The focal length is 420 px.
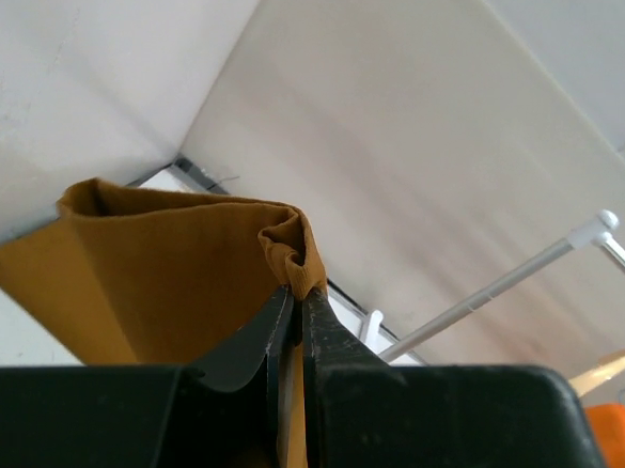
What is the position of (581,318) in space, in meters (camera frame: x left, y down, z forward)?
(-0.568, 0.179, 0.865)

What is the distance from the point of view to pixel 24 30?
33.1 centimetres

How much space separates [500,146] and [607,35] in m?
0.213

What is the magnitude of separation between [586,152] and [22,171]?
831 millimetres

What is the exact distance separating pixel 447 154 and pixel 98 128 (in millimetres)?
563

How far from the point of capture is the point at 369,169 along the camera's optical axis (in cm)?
80.2

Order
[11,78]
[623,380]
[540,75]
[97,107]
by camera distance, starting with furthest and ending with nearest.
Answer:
[623,380]
[540,75]
[97,107]
[11,78]

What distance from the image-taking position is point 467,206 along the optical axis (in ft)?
2.622

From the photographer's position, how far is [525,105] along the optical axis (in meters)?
0.696

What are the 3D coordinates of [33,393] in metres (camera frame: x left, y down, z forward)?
(0.022, 0.013, 0.032)

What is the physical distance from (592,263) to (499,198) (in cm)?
23.3

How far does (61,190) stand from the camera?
568 mm

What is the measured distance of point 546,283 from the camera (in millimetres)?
843

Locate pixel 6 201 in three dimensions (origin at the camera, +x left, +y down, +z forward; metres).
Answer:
(0.347, -0.037, 0.473)

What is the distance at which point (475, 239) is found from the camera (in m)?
0.827

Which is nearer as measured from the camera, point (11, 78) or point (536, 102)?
point (11, 78)

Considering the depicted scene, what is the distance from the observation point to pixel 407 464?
29 millimetres

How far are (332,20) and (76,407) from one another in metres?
0.753

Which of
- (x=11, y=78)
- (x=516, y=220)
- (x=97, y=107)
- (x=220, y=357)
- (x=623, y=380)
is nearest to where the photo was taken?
(x=220, y=357)

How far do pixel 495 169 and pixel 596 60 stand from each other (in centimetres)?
21.7

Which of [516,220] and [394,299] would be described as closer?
[516,220]

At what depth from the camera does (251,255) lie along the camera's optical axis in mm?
162

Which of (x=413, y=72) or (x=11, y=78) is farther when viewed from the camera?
(x=413, y=72)
